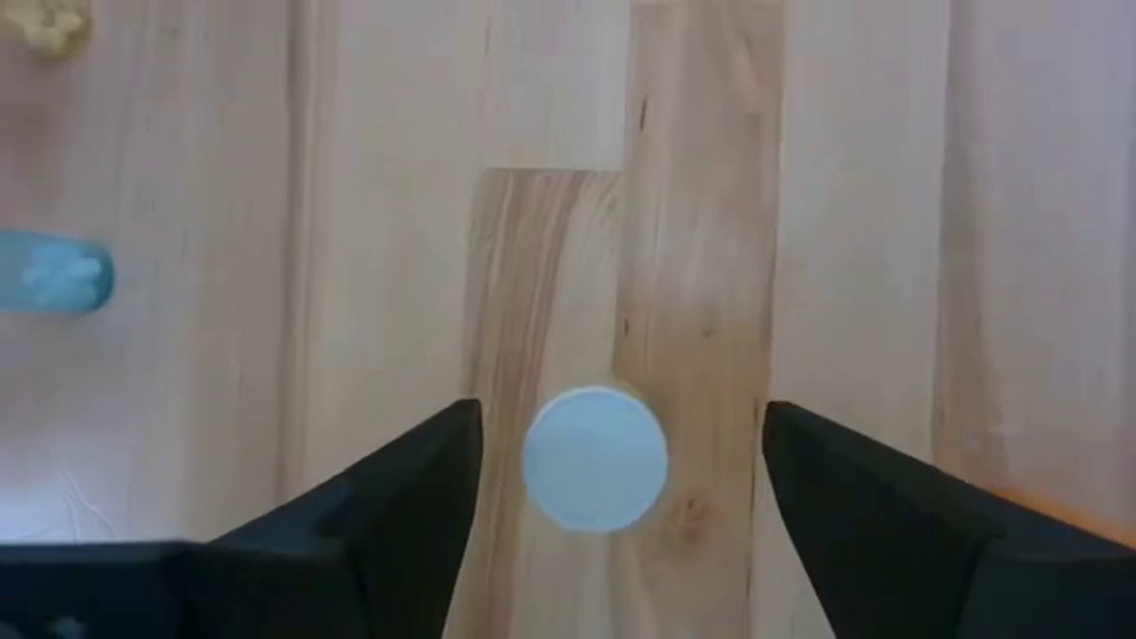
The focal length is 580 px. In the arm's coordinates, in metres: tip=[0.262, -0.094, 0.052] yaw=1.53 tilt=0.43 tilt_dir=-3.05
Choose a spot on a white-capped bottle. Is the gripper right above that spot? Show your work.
White-capped bottle: pixel (595, 457)
Where the gripper would land: (626, 424)
Offset right in the picture ≈ -0.006 m
Offset up in the picture ≈ -0.005 m
Picture right, in the arm's axes = (cos(yaw), sin(yaw)) = (cos(1.53), sin(1.53)) = (0.041, 0.999)
Picture up, in the arm's axes = (-sin(yaw), cos(yaw)) = (-0.999, 0.041)
Move = offset right · picture right + offset up · picture up = -0.006 · (0.041, 0.999) + (-0.005) · (-0.999, 0.041) = (0.005, -0.006) m
Goal = tip + move = (0.262, -0.094) + (0.005, -0.006) = (0.267, -0.100) m
Distance to move = √(0.005² + (-0.006)²) = 0.008 m
Lined up (within 0.02 m)? 0.008 < 0.02, so yes
